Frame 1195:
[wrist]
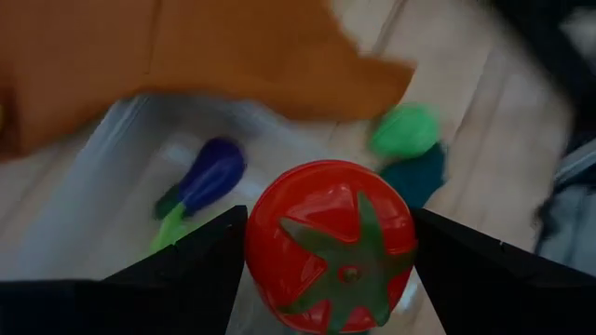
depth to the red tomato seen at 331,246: 80 millimeters
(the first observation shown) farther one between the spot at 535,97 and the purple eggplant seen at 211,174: The spot at 535,97
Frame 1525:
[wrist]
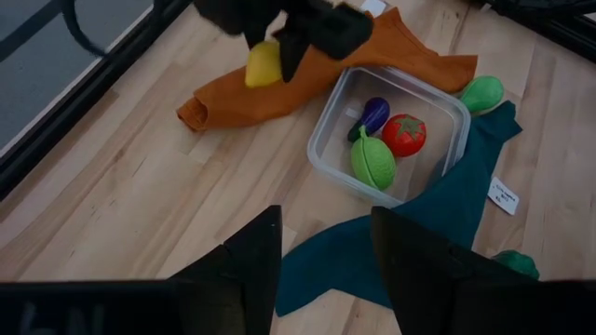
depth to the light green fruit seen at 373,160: 359 millimeters
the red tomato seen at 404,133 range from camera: 376 millimeters
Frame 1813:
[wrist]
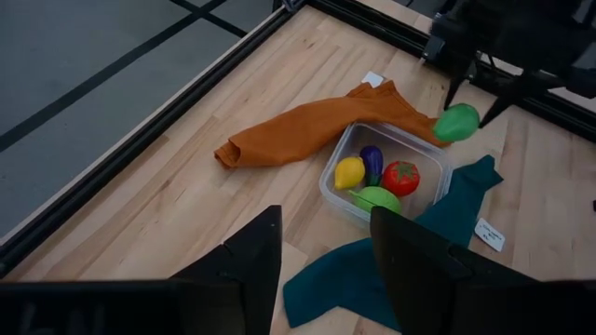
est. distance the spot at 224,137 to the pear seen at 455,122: 343 millimeters
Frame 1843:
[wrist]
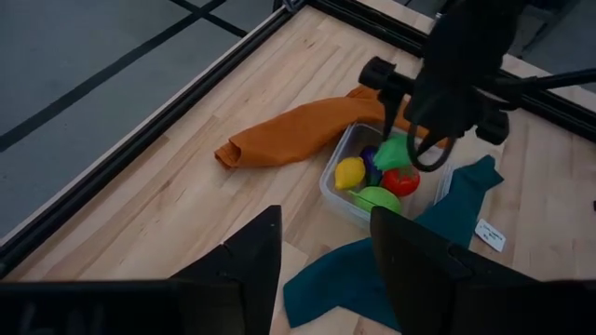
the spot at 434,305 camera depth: 66 millimeters
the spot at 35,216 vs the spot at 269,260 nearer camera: The spot at 269,260
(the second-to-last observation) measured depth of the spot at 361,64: 659 millimeters
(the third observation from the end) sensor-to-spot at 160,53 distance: 410 millimeters
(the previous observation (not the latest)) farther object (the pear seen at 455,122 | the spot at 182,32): The spot at 182,32
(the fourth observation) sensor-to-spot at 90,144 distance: 1430 millimeters
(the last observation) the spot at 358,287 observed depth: 393 millimeters
